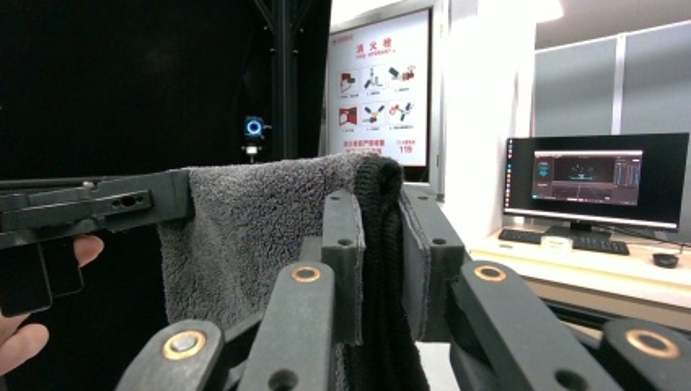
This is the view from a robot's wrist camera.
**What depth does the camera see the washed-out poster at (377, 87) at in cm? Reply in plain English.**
Somewhere near 148.5 centimeters.

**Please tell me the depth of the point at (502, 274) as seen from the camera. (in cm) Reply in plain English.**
Looks like 7.1 centimeters.

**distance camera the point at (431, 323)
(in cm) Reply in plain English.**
The depth is 8.0 centimeters.

